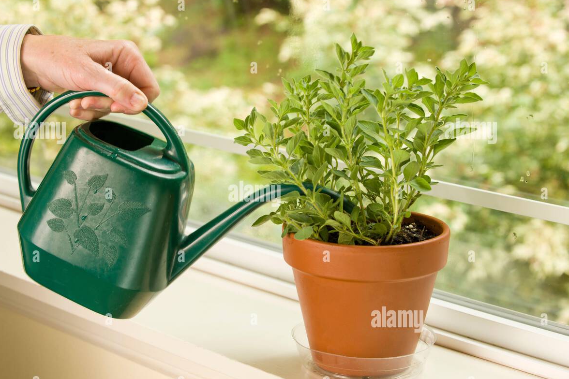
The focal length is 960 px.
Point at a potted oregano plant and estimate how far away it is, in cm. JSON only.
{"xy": [370, 203], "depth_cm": 88.9}
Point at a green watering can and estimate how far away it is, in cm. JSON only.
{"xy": [116, 211], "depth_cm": 83.8}
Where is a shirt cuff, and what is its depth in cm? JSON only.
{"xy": [11, 72], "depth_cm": 99.7}
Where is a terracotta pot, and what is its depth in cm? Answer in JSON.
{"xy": [363, 295], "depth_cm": 87.9}
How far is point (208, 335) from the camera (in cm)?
105.4
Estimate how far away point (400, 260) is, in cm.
86.2
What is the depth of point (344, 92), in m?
0.874
